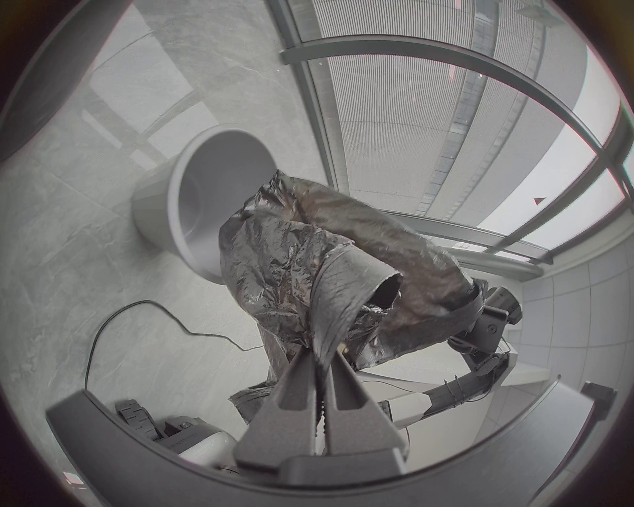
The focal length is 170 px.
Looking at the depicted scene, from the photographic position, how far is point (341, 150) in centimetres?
105.1

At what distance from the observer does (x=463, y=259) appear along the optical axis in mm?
1579

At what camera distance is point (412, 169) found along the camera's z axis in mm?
1029

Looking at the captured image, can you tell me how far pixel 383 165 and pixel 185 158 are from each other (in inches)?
49.00

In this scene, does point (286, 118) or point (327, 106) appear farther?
point (327, 106)

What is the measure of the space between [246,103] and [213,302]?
62.4cm

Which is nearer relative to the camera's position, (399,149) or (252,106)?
(252,106)

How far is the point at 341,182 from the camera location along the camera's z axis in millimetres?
1374

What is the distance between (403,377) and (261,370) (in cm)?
126.2

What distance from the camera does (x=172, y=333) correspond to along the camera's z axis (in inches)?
12.93

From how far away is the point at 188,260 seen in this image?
15.1 cm

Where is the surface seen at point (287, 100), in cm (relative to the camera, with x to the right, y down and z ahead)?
(-12.8, -66.1, 57.4)

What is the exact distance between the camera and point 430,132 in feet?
2.35

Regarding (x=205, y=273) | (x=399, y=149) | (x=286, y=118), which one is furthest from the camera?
(x=399, y=149)

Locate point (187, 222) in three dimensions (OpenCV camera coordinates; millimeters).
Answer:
(-307, -76, 343)

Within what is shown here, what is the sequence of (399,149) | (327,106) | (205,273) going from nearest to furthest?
1. (205,273)
2. (327,106)
3. (399,149)

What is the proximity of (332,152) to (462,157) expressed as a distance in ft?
2.85

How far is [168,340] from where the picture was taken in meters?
0.32

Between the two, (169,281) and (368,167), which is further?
(368,167)

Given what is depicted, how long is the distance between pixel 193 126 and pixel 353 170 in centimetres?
113.2

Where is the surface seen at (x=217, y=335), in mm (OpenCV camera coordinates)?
(-329, 267, 482)

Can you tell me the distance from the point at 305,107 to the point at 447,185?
1.12 meters

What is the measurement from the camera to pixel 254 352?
0.71m
